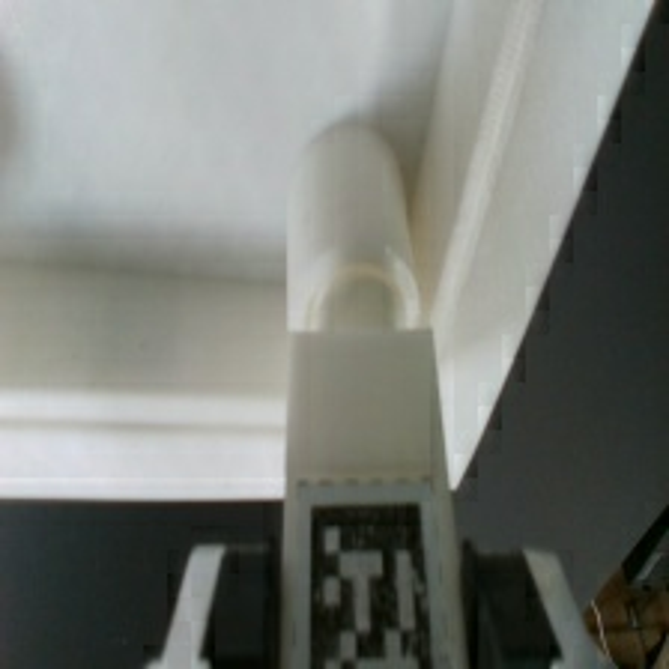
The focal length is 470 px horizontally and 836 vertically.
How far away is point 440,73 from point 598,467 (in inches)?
6.24

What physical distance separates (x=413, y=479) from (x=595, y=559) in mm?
242

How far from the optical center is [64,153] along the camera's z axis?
120mm

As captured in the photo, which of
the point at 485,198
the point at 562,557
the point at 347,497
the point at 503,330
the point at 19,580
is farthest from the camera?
the point at 562,557

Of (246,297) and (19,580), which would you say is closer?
(246,297)

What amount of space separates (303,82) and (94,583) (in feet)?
0.613

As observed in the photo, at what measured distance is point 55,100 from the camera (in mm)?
114

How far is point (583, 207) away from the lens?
0.485ft

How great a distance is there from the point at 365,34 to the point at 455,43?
21 millimetres

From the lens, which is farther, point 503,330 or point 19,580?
point 19,580

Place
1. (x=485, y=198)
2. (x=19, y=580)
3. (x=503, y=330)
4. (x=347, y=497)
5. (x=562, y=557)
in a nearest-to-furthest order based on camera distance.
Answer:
1. (x=347, y=497)
2. (x=485, y=198)
3. (x=503, y=330)
4. (x=19, y=580)
5. (x=562, y=557)

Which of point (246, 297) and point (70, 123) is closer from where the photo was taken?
point (70, 123)

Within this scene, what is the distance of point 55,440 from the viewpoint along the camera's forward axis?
0.127 meters

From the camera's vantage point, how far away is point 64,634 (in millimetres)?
250

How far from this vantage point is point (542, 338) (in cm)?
17.5

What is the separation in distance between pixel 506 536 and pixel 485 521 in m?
0.018

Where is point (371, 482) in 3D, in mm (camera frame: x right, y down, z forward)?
(5, 14, 76)

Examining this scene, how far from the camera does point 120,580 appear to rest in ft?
0.753

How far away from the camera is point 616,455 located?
218mm

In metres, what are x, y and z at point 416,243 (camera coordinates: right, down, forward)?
(0.021, -0.013, 0.131)

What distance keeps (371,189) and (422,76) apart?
0.070 feet

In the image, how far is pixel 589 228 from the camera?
15.2cm

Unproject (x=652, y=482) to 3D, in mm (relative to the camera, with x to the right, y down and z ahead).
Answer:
(155, 43, 234)
